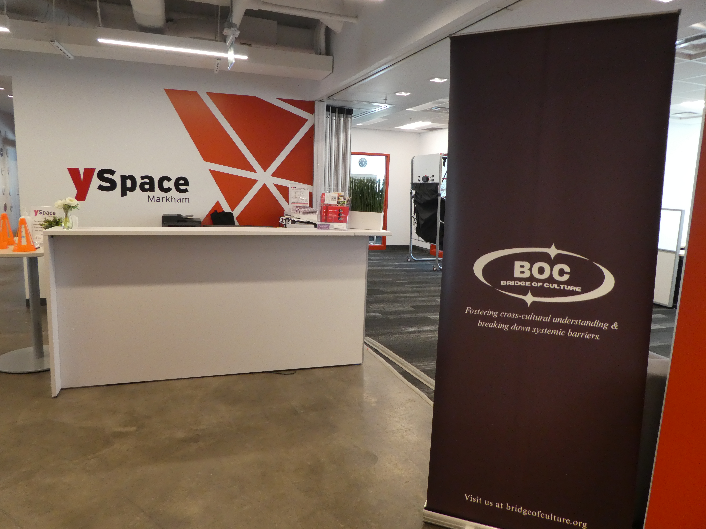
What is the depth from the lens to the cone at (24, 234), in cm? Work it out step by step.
Opposite edges: (24, 217), (17, 252)
Real size across the view ≈ 25.3 cm
Size in the image = √((24 - 17)² + (252 - 217)²) = 36 px
Focal length ≈ 490 px
Distance = focal length × real size / size in the image = 490 × 25.3 / 36 = 344.4 cm
